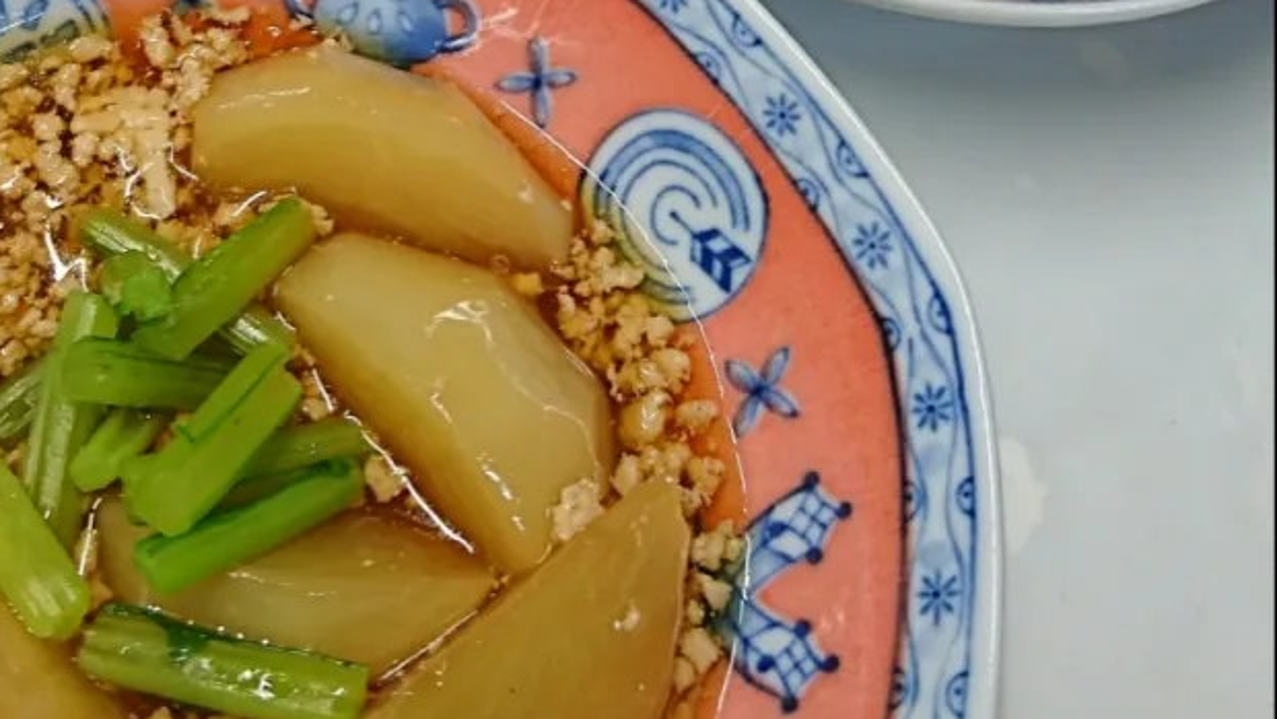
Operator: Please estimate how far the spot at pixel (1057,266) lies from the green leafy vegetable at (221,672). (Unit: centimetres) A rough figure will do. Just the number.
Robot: 16
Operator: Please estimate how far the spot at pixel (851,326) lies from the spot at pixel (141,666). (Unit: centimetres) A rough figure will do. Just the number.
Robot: 11
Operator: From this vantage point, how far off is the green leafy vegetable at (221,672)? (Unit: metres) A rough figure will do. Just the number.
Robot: 0.29
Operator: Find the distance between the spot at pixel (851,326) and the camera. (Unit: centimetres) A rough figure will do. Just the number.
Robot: 31
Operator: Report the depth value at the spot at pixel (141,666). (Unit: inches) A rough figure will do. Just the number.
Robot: 11
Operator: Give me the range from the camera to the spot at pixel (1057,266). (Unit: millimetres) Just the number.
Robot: 369
